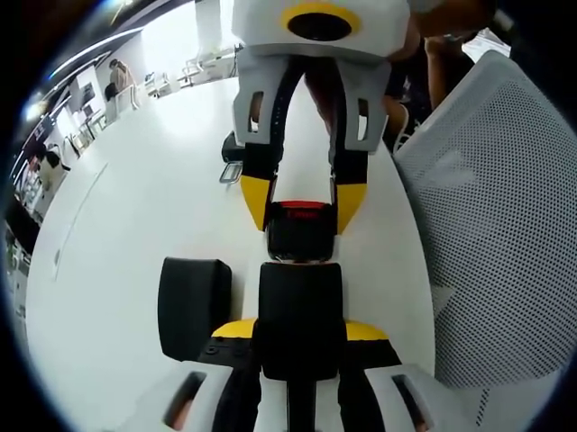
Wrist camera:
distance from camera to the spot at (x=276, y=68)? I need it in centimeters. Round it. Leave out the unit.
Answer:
8
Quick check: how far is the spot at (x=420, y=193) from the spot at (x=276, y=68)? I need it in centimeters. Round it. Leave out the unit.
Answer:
20
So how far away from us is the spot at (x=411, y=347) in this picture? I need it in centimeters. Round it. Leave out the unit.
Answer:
11
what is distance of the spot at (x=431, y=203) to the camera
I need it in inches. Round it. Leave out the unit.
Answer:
7
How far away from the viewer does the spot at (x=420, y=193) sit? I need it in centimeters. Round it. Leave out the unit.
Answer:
19
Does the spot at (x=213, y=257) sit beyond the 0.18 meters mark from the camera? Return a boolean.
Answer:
False
